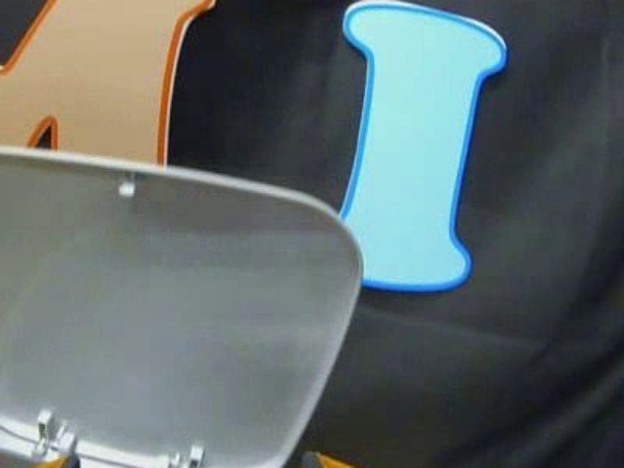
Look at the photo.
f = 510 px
### Give the pixel coordinates of the raised lid. Return JSON.
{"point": [145, 311]}

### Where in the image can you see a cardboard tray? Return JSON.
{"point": null}

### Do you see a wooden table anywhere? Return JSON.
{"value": false}

